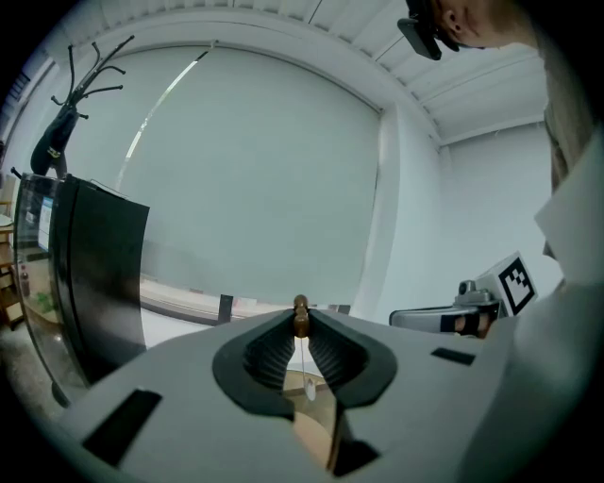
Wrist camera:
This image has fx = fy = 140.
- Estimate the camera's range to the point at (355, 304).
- Approximately 39.3 inches.
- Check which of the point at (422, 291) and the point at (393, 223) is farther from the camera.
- The point at (422, 291).
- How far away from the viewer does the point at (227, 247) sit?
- Approximately 27.2 inches.
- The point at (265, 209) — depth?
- Approximately 29.5 inches.
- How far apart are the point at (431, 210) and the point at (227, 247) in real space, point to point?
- Approximately 68.2 inches.
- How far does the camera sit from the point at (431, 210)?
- Approximately 43.0 inches.
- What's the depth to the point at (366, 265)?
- Approximately 39.3 inches.
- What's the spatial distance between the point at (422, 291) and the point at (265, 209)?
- Approximately 61.1 inches.
